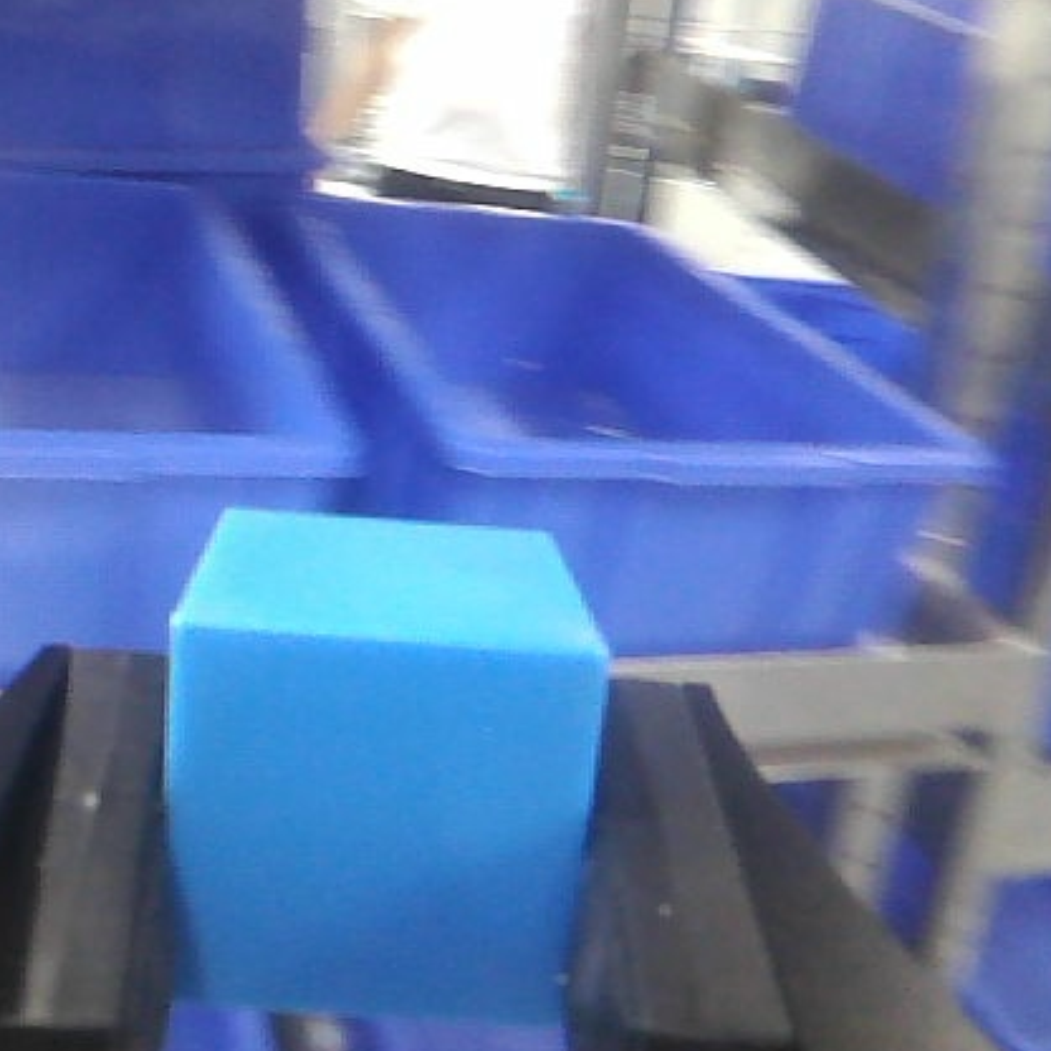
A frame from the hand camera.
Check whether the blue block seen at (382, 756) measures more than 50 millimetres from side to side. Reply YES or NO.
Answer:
NO.
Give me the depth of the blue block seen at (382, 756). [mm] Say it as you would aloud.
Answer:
One hundred one millimetres.
